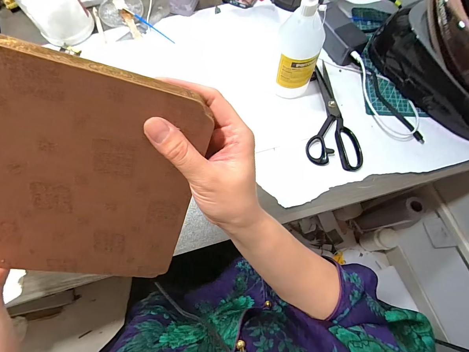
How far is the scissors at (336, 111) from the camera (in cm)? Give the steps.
Edge pixels: (314, 67), (359, 169)
Physical span across the view: about 22.3 cm
Apparent span = sqrt((359 - 314)^2 + (169 - 67)^2) = 111 px
Focal length: about 250 px
Distance from the camera = focal length * physical span / apparent span = 250 * 22.3 / 111 = 50.2 cm
